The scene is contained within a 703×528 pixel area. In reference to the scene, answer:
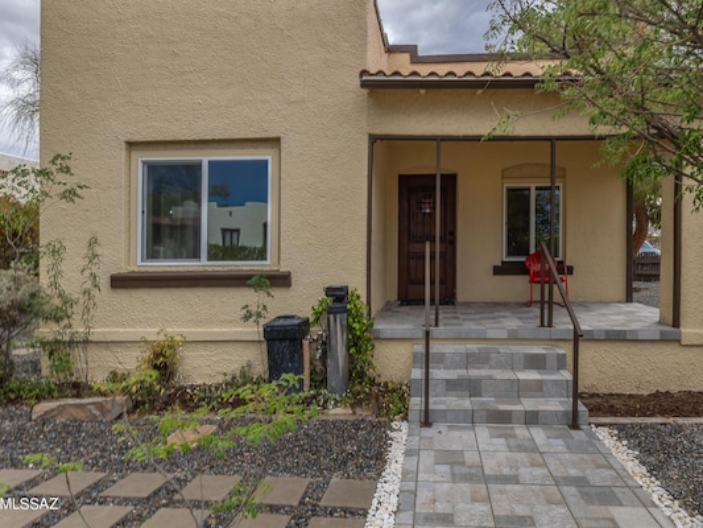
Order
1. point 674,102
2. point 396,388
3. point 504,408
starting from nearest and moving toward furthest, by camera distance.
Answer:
point 674,102
point 504,408
point 396,388

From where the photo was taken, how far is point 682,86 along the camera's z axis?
2.22m

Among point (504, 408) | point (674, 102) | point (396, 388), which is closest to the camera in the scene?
point (674, 102)

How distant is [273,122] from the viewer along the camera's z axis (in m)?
5.22

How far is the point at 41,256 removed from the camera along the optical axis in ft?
17.6

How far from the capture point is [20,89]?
10921mm

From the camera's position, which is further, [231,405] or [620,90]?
[231,405]

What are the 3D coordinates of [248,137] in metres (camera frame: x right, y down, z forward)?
(-1.19, -1.46, 5.27)

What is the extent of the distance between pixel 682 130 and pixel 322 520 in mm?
2979

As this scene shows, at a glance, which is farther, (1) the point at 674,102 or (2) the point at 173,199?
(2) the point at 173,199

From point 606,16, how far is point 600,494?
2.83m

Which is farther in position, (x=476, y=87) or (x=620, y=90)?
(x=476, y=87)

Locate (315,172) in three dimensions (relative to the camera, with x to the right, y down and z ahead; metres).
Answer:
(-0.40, -1.05, 5.17)

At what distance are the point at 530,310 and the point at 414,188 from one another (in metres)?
2.71

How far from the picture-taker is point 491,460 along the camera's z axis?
3358 millimetres

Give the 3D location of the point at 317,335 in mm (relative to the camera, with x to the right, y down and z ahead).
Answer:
(-375, 799, 5011)

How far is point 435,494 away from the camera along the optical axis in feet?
9.55

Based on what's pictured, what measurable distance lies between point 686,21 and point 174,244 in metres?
5.16

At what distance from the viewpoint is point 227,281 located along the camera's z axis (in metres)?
5.23

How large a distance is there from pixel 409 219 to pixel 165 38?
4229 mm

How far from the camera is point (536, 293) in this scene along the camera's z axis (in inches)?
280

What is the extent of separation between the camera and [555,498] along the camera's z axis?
2821 millimetres

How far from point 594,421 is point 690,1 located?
3432mm
